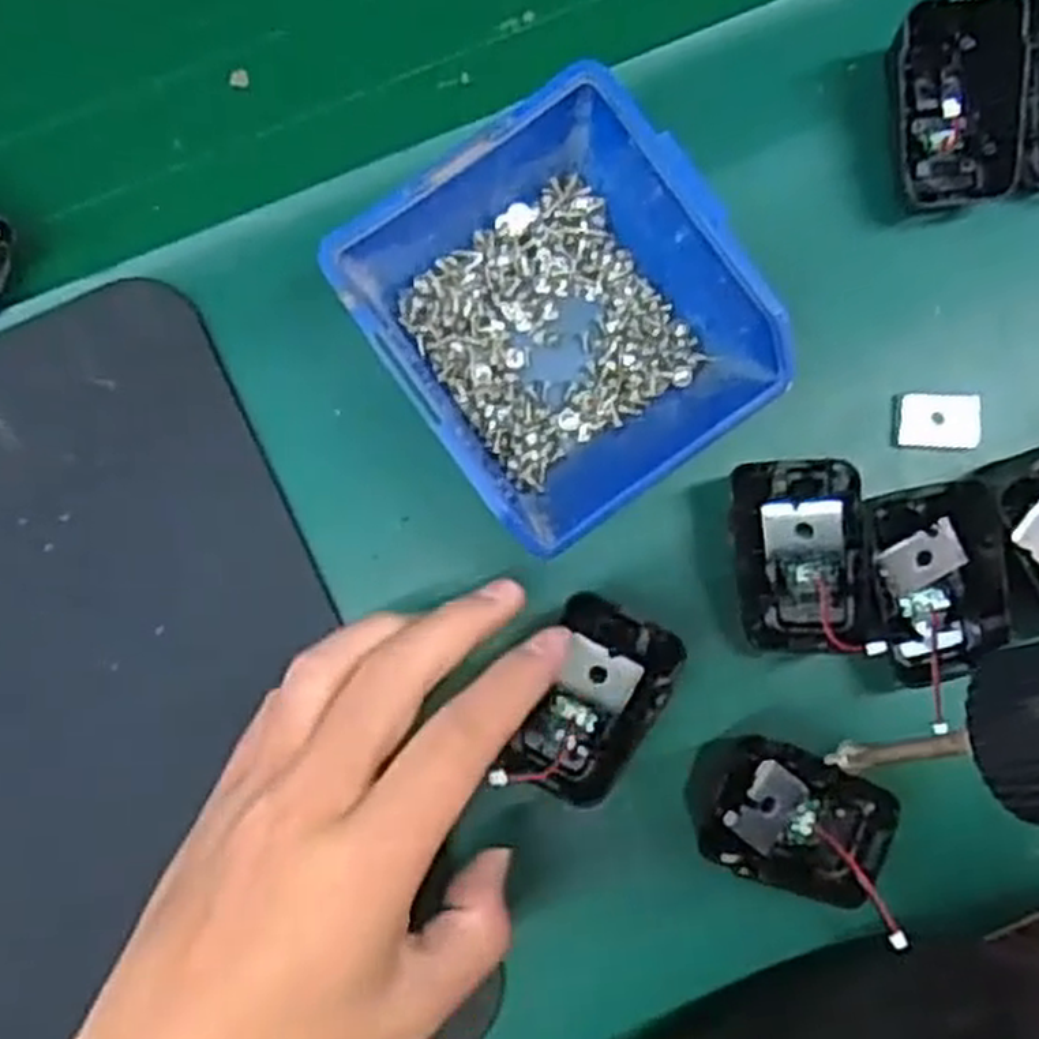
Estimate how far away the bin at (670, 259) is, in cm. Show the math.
Edges: (454, 151), (680, 466)
Physical size ≈ 13.3 cm
Size in the image = √((680 - 454)² + (466 - 151)²) = 388 px
Focal length ≈ 1080 px
Distance from the camera = focal length × physical size / size in the image = 1080 × 13.3 / 388 = 37.0 cm
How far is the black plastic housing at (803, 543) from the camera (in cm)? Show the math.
Edges: (806, 458), (804, 652)
Physical size ≈ 6.8 cm
Size in the image = √((806 - 804)² + (652 - 458)²) = 194 px
Distance from the camera = focal length × physical size / size in the image = 1080 × 6.8 / 194 = 37.9 cm
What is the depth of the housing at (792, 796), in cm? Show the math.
Edges: (686, 784), (888, 854)
Physical size ≈ 7.3 cm
Size in the image = √((888 - 686)² + (854 - 784)²) = 214 px
Distance from the camera = focal length × physical size / size in the image = 1080 × 7.3 / 214 = 36.8 cm
